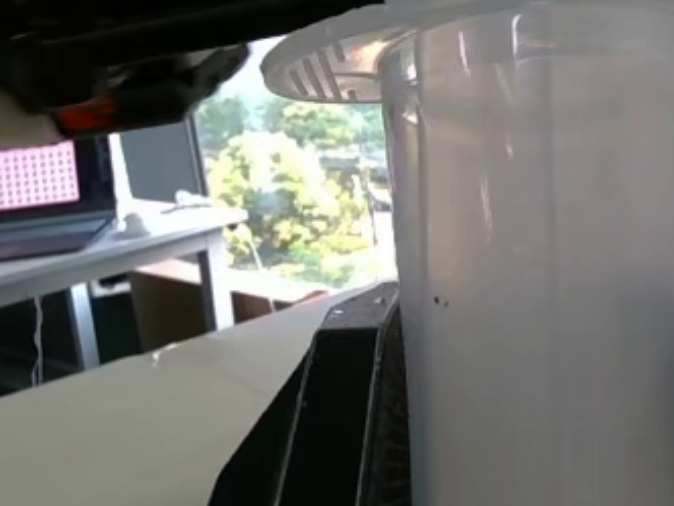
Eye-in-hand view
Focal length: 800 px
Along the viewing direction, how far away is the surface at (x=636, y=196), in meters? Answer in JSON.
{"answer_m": 0.074}

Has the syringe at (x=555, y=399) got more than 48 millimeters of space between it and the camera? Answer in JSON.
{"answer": true}

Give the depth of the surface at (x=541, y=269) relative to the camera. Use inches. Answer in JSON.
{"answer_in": 3.0}

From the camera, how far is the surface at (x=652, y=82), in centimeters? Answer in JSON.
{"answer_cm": 7.4}

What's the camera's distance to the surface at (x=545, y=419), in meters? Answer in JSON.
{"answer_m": 0.075}

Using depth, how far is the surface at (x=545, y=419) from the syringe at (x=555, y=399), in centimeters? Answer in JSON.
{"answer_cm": 0.2}

